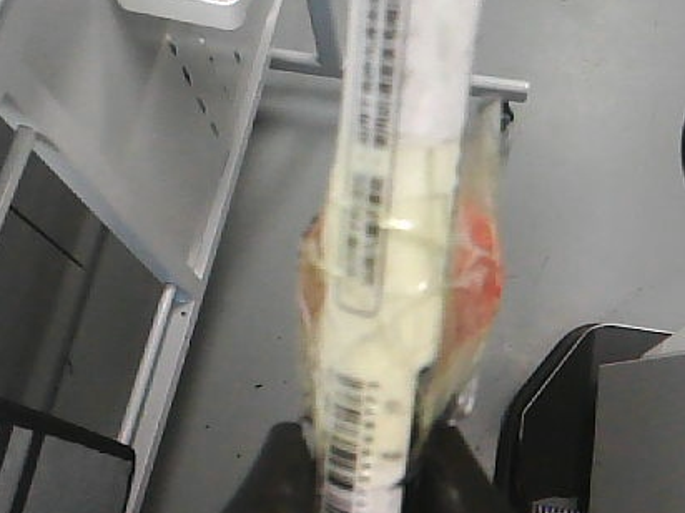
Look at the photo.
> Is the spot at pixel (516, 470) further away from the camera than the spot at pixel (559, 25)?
No
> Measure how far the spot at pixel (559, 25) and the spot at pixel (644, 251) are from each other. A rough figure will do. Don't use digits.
Three hundred ninety-two millimetres
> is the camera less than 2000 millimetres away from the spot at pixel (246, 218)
Yes
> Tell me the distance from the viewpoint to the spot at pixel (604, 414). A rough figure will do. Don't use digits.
Eight hundred sixty-eight millimetres
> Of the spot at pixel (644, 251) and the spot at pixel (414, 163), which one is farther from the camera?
The spot at pixel (644, 251)
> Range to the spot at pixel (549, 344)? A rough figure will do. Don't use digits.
One thousand one hundred seven millimetres
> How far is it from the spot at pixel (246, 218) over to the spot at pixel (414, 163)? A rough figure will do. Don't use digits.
One thousand one hundred twenty-three millimetres
